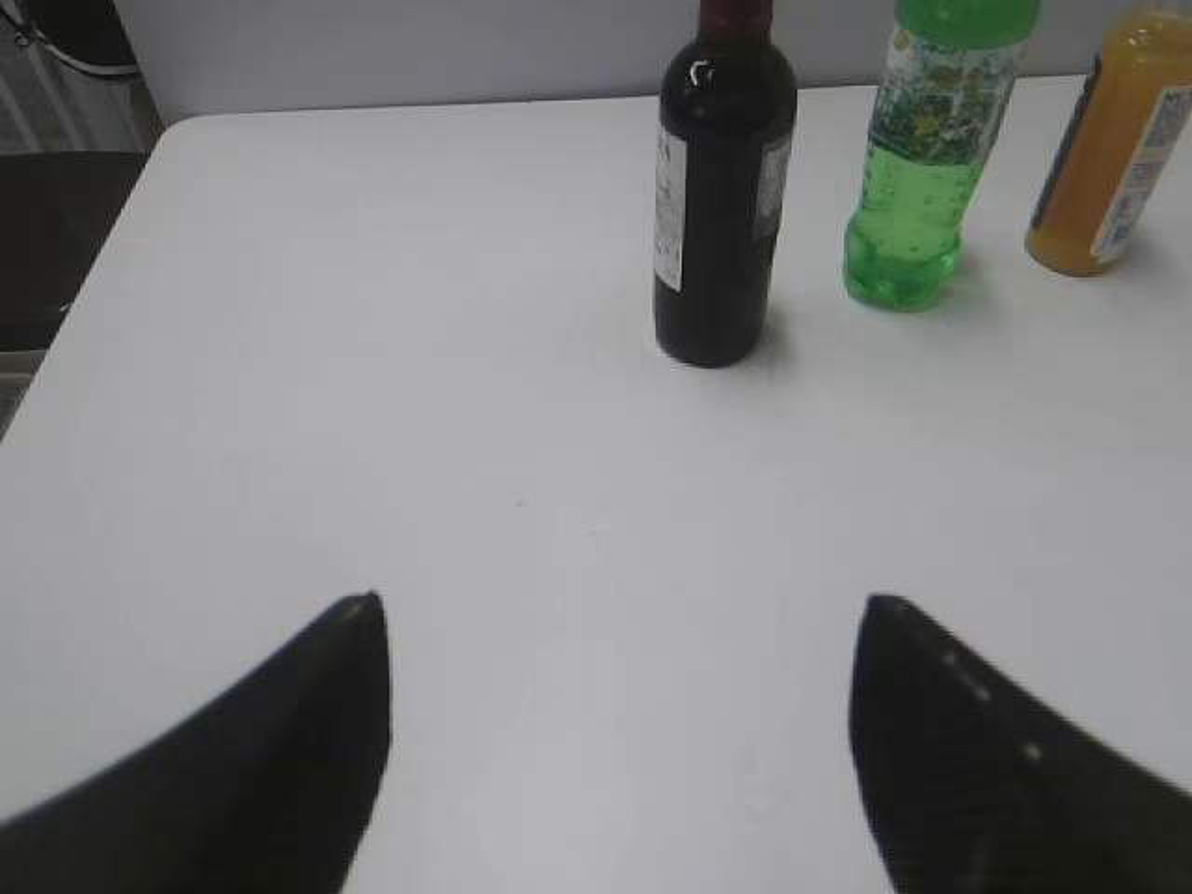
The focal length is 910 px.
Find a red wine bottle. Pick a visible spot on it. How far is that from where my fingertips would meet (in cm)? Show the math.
Where the fingertips would meet: pixel (619, 665), depth ~ 12.0 cm
Red wine bottle: pixel (723, 187), depth ~ 39.0 cm
Forward = object depth - fingertip depth = 39.0 - 12.0 = 27.0 cm
Right of the fingertips ~ 4.9 cm
Down from the fingertips ~ -13.1 cm
Straight-line distance = sqrt(forward**2 + right**2 + down**2) = sqrt(27.0**2 + 4.9**2 + (-13.1)**2) = 30.4 cm
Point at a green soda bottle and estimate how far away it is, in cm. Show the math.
Position in the image: (922, 159)
Edge pixels: (868, 133), (987, 160)
Span in the image = sqrt((987 - 868)**2 + (160 - 133)**2) = 122 px
Real span ~ 5.7 cm
Depth = focal length * real span / span in the image = 910 * 5.7 / 122 = 42.5 cm
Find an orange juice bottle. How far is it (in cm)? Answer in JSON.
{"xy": [1103, 159], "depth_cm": 46.3}
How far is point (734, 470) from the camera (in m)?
0.422
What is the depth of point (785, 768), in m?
0.328
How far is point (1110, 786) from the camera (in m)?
0.075
